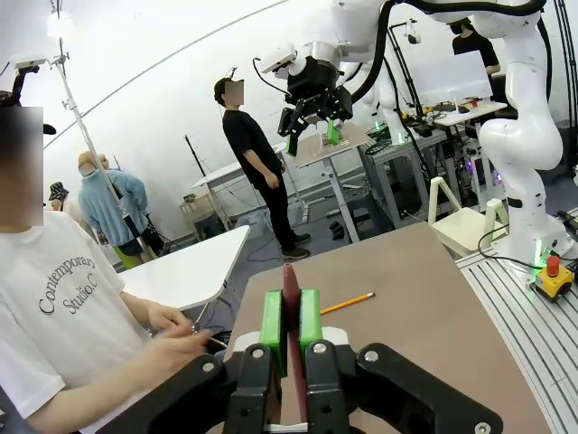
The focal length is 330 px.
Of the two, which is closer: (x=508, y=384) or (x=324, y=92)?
(x=508, y=384)

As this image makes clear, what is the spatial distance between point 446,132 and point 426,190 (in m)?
0.496

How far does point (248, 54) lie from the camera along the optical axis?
394.2 centimetres

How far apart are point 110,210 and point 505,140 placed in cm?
272.6

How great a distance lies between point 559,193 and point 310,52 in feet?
9.460

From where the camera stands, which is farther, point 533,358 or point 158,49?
point 158,49

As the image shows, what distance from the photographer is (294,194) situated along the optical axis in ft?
14.497

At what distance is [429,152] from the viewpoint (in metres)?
2.731

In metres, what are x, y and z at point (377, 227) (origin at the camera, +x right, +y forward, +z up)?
(0.708, 2.636, -0.019)

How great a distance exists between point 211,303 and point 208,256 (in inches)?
68.70

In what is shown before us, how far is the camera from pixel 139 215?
8.796 feet

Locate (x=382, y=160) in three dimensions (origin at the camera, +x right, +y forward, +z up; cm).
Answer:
(65.1, 226.9, 46.4)

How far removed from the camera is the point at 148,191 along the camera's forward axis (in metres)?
4.767

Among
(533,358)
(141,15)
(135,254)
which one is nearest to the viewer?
(533,358)

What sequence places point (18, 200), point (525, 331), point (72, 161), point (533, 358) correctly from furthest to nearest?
point (72, 161) > point (525, 331) > point (533, 358) > point (18, 200)

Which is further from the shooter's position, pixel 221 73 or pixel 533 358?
pixel 221 73

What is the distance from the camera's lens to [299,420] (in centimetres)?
51.4

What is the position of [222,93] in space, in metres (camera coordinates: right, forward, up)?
(-0.601, 2.652, 1.140)

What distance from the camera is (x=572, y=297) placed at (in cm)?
58.5

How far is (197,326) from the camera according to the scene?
7.756ft

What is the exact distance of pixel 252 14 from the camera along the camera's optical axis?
12.178 feet

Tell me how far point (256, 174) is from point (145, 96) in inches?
108.07

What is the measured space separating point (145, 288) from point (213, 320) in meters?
1.494
